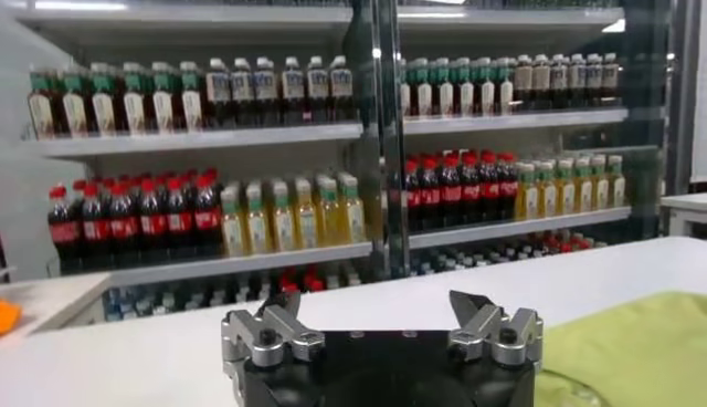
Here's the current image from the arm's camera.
Depth reading at the spot located at (646, 344)? 0.383 m.
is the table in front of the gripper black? no, it's white
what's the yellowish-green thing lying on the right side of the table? it looks like a piece of cloth.
Measured from the camera, is the surface at (561, 209) farther than the surface at (106, 301)? Return a boolean. true
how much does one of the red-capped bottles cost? can't tell from the photo
